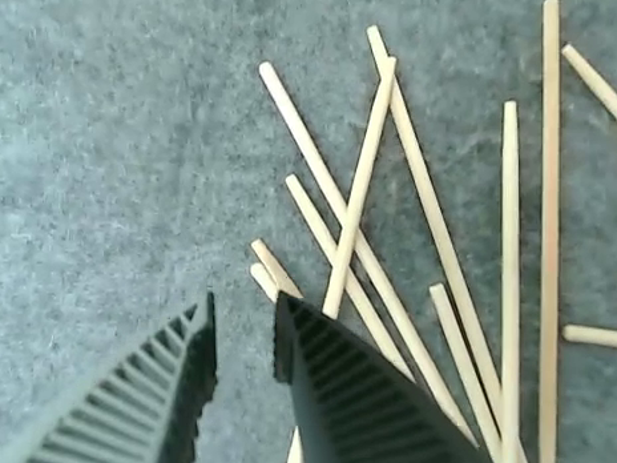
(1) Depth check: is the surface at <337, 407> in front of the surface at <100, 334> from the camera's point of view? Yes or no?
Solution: yes
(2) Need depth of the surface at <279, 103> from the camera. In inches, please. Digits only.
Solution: 9.3
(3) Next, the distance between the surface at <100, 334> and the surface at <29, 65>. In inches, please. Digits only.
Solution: 4.4
